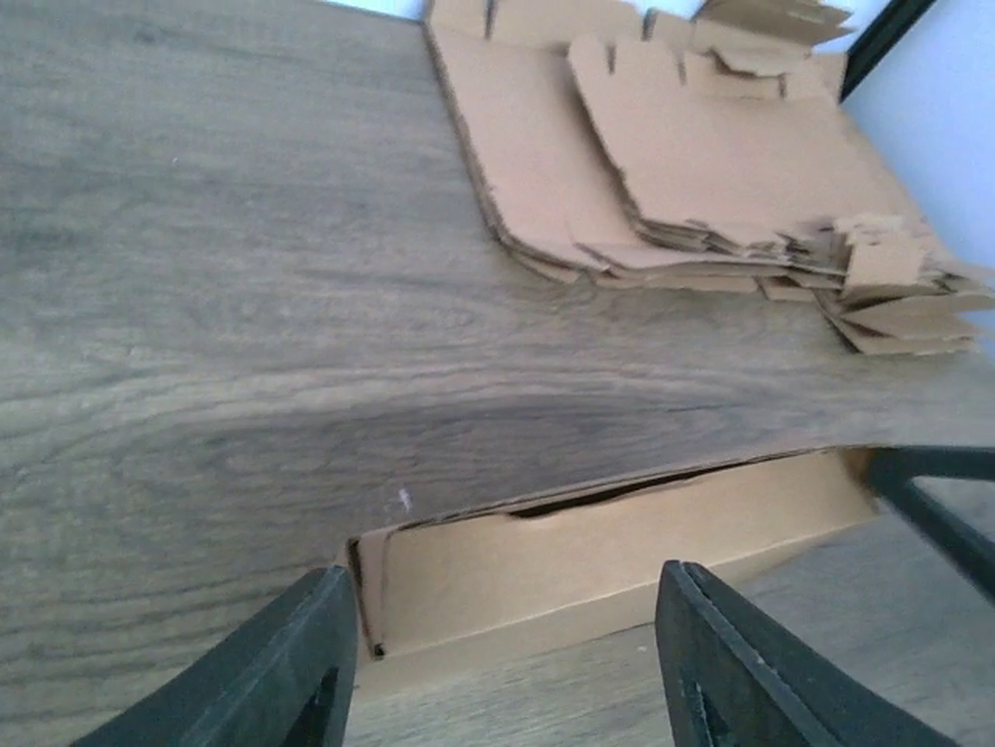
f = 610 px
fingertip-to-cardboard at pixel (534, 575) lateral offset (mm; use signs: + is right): 8
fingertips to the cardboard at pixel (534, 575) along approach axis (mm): 61
